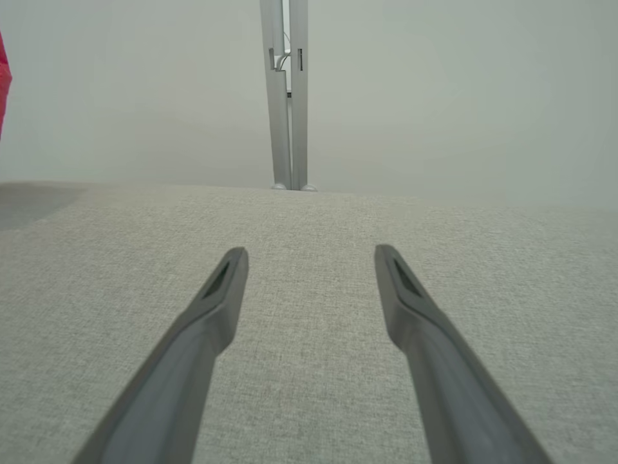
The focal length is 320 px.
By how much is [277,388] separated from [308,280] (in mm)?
86

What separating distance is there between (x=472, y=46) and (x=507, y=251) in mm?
416

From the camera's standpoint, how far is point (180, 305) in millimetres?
217

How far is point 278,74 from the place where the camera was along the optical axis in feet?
1.924

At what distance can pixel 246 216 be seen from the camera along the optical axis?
32.2cm

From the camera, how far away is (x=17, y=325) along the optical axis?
202 mm

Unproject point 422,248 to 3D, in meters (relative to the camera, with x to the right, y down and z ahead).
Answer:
(0.099, 0.015, 0.279)

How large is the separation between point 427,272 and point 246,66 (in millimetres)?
520

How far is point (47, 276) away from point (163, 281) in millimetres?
99

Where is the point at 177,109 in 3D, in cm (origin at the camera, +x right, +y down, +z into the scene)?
(-27.3, -25.5, 64.5)

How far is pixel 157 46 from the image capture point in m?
0.585

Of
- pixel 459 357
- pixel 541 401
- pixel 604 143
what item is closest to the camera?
pixel 459 357

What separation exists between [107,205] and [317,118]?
0.413 m

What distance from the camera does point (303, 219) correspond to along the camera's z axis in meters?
0.319

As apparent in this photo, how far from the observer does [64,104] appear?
2.206 feet

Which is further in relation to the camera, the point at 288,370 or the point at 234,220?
the point at 234,220

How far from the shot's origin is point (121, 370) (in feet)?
0.579

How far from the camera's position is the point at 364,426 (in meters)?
0.156

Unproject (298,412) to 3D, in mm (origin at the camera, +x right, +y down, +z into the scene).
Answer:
(-5, 92, 160)

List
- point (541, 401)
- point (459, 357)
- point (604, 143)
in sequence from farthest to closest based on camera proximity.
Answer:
point (604, 143), point (541, 401), point (459, 357)

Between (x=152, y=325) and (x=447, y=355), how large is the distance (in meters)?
0.191

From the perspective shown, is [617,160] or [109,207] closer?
[109,207]

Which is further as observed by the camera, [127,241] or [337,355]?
[127,241]
